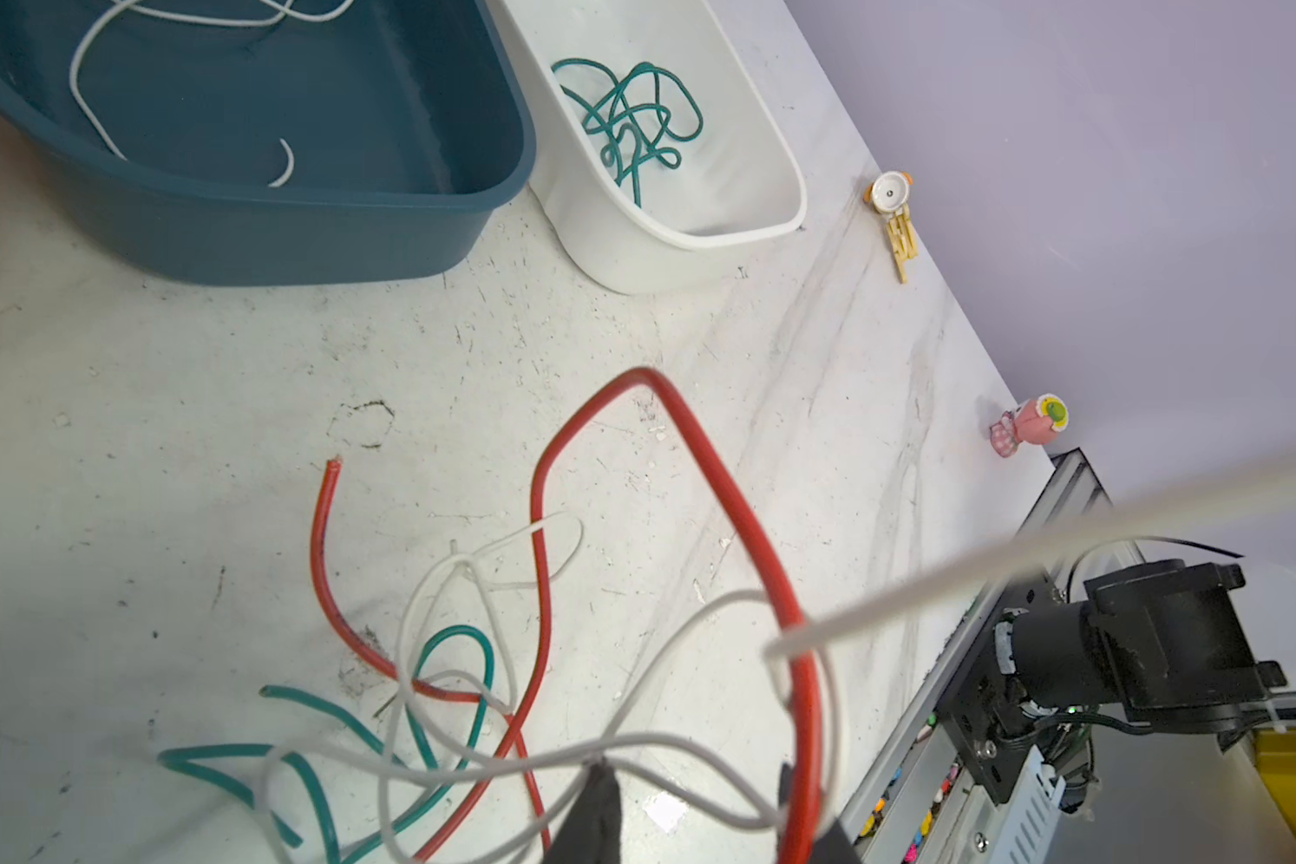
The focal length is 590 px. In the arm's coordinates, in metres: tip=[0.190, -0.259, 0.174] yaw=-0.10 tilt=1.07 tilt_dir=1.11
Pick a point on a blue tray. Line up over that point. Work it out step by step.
Blue tray: pixel (390, 98)
Where the gripper would land: (459, 810)
Error right in the picture ≈ -0.090 m
Error up in the picture ≈ 0.290 m
Picture right, in the arm's axes = (cos(yaw), sin(yaw)) = (cos(-0.10), sin(-0.10)) = (0.995, -0.100)
Picture up, in the arm's axes = (-sin(yaw), cos(yaw)) = (0.100, 0.995)
Move = error right × picture right + error up × picture up = -0.090 × (0.995, -0.100) + 0.290 × (0.100, 0.995) = (-0.061, 0.298) m
Target = tip + move = (0.190, -0.259) + (-0.061, 0.298) = (0.129, 0.039) m
Distance to move = √((-0.061)² + 0.298²) = 0.304 m
Lined up before moving (within 0.02 m)? 0.304 ≥ 0.02, so no
